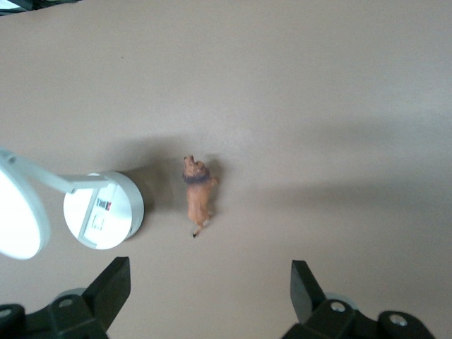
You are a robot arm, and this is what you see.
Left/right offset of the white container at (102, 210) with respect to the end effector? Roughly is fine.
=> Something like 0.18 m left.
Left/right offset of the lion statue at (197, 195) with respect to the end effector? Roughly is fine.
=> Something like 0.03 m left.
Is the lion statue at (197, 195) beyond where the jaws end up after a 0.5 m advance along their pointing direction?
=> No.
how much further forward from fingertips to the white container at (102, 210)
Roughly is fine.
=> Roughly 0.26 m.
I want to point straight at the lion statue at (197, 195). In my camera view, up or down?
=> Up in the wrist-cam view.
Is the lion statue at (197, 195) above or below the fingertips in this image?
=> The lion statue at (197, 195) appears above the fingertips in the image.
